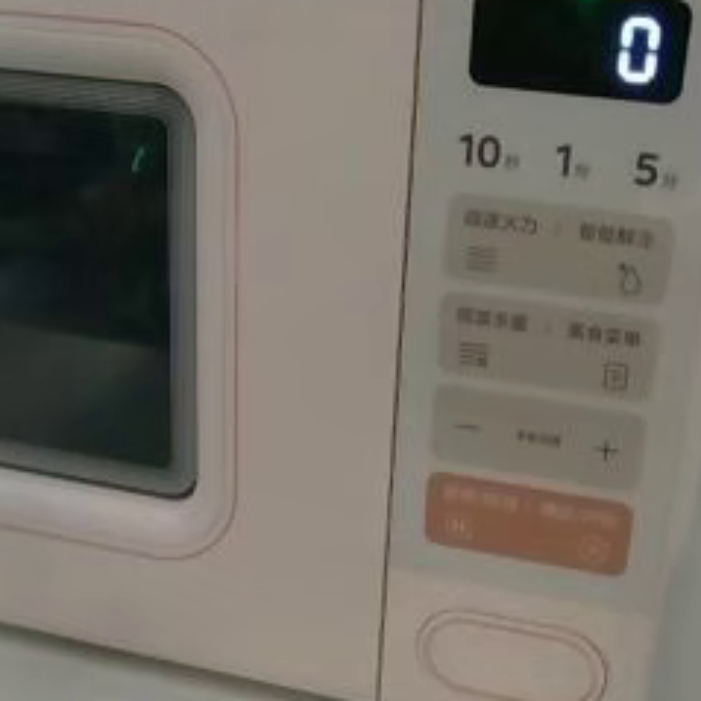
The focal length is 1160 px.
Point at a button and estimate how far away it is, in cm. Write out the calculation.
Location: (514, 661)
Edges: (417, 644), (604, 680)
Apparent span = sqrt((604 - 417)**2 + (680 - 644)**2) = 190 px
True span ~ 5.7 cm
Depth = focal length * true span / apparent span = 1160 * 5.7 / 190 = 34.8 cm
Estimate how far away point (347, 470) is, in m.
0.335
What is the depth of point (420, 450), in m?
0.326
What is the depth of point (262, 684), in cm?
39.2
